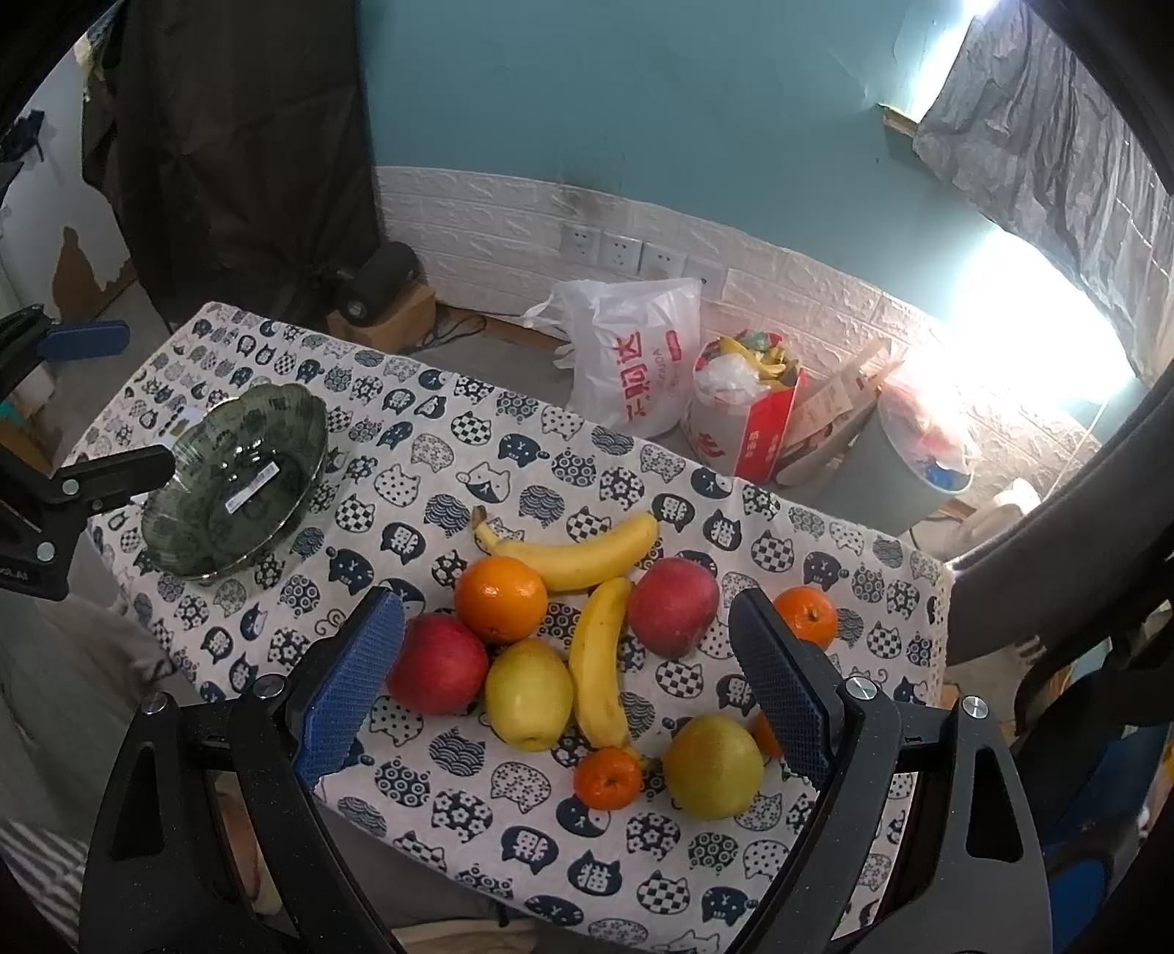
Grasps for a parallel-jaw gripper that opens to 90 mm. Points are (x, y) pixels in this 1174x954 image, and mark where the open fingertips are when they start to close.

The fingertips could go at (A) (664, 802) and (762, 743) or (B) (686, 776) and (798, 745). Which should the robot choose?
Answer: A

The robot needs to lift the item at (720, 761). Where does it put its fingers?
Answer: [[686, 823], [732, 711]]

